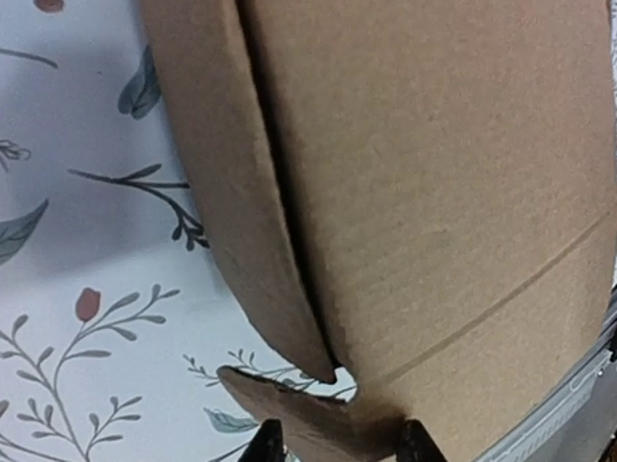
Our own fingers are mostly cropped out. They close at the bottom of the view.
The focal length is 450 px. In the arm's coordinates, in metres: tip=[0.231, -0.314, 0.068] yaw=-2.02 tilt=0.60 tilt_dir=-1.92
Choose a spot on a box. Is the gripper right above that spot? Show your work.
Box: at (385, 67)
Going straight down, the gripper lands at: (342, 441)
Gap right in the image ~ 0.009 m
Gap up in the image ~ 0.079 m
Image right, in the arm's axes = (cos(yaw), sin(yaw)) = (cos(-2.02), sin(-2.02)) = (-0.434, -0.901)
Image up, in the arm's axes = (-sin(yaw), cos(yaw)) = (0.901, -0.434)
Move = gap right * image right + gap up * image up = 0.009 * (-0.434, -0.901) + 0.079 * (0.901, -0.434) = (0.067, -0.042) m
New position = tip + move = (0.231, -0.314) + (0.067, -0.042) = (0.298, -0.356) m
Distance to move = sqrt(0.067**2 + (-0.042)**2) = 0.079 m
Lined up (within 0.02 m)? 0.079 >= 0.02, so no
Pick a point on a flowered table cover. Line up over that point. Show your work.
Flowered table cover: at (80, 317)
Going straight down, the gripper lands at: (342, 441)
Gap right in the image ~ -0.048 m
Gap up in the image ~ 0.009 m
Image right, in the arm's axes = (cos(yaw), sin(yaw)) = (cos(-2.02), sin(-2.02)) = (-0.434, -0.901)
Image up, in the arm's axes = (-sin(yaw), cos(yaw)) = (0.901, -0.434)
Move = gap right * image right + gap up * image up = -0.048 * (-0.434, -0.901) + 0.009 * (0.901, -0.434) = (0.029, 0.039) m
New position = tip + move = (0.231, -0.314) + (0.029, 0.039) = (0.260, -0.275) m
Distance to move = sqrt(0.029**2 + 0.039**2) = 0.049 m
Lined up to begin with (within 0.02 m)? 0.049 >= 0.02, so no
